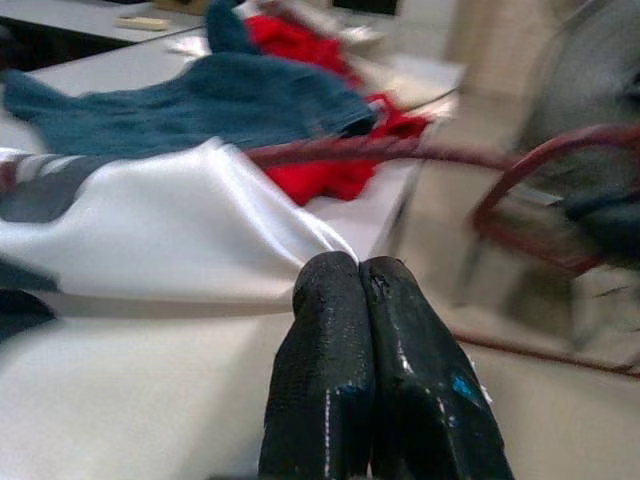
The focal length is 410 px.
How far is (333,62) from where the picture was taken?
0.646m

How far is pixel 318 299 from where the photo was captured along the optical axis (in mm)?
70

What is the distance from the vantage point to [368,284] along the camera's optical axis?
0.077 m

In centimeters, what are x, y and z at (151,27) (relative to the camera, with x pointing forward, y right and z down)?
(97.0, -40.9, -51.3)

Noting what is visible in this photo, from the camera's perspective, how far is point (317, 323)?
2.55 inches

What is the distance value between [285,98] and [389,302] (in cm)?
47.2

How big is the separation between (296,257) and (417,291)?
1.52 inches

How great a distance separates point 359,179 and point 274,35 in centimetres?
25.3

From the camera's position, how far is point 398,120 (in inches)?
22.08

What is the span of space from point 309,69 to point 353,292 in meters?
0.482

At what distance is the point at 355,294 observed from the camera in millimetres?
73

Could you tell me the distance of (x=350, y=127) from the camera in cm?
45.8

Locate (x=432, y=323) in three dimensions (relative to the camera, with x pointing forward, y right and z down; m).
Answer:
(0.066, 0.018, 0.014)

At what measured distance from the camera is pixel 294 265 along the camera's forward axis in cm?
10.4

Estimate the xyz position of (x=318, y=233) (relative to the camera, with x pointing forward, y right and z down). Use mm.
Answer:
(103, -1, -2)

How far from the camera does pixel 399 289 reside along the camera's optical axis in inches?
2.83
